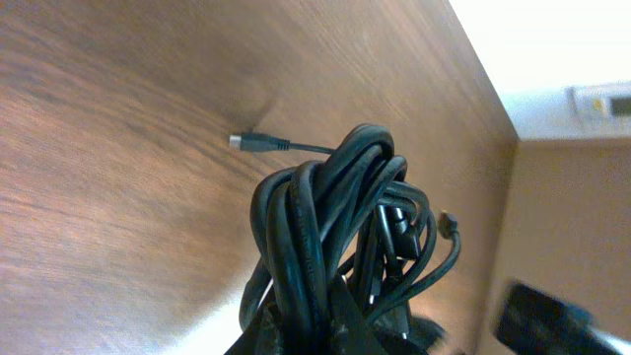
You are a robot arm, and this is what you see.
Along the viewing direction, how far away is the spot at [43, 122]? Use centimeters.
=> Close to 19.0 centimetres.
Can you tell me whether the spot at [242, 186] or the spot at [27, 252] is closer to the camera?
=> The spot at [27, 252] is nearer.
Which is closer: the spot at [540, 210], the spot at [198, 48]?
=> The nearer one is the spot at [198, 48].
Depth-wise, the spot at [109, 21] or the spot at [514, 17]: which comes first?
=> The spot at [109, 21] is closer to the camera.
Give an estimate of the distance between the spot at [109, 21] and the spot at [514, 17]. Use centimeters.
=> About 59.2 centimetres, straight-line.
If you stretched a string from the spot at [242, 186] straight to the spot at [198, 48], how long would it be? Use centimeters.
=> 11.9 centimetres or so.
